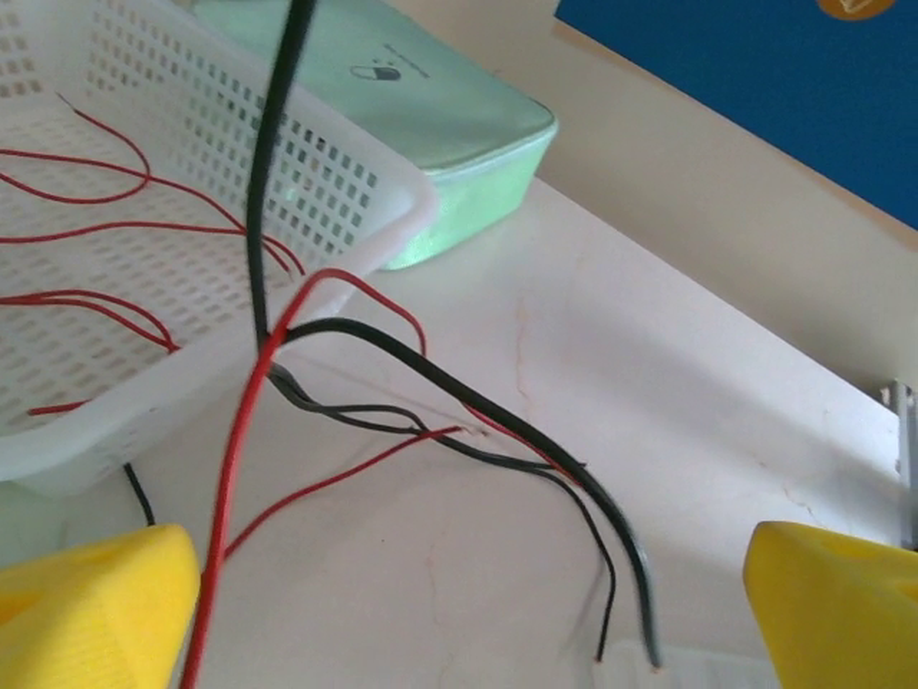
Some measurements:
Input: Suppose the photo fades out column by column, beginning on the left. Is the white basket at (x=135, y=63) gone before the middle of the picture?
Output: yes
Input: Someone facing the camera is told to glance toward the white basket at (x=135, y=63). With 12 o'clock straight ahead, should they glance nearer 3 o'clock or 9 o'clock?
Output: 3 o'clock
